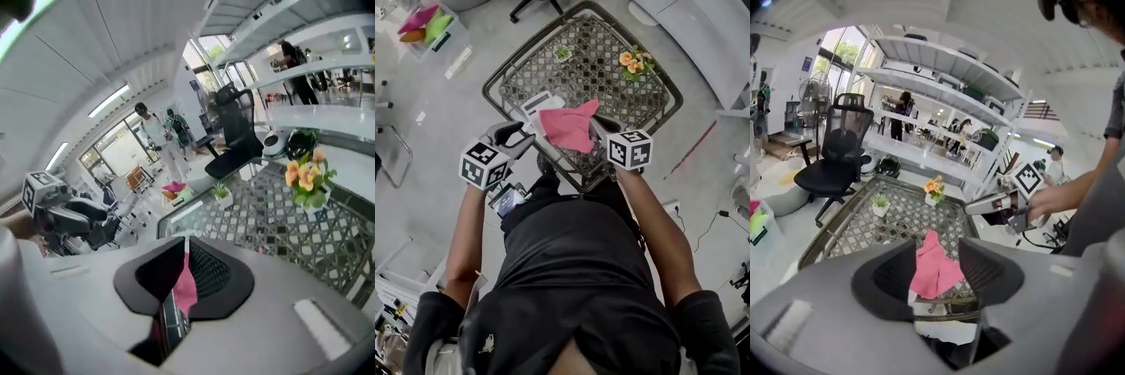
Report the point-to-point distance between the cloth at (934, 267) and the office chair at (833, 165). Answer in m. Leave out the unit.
1.203
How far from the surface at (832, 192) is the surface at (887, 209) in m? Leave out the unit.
0.623
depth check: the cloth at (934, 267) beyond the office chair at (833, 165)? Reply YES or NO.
NO
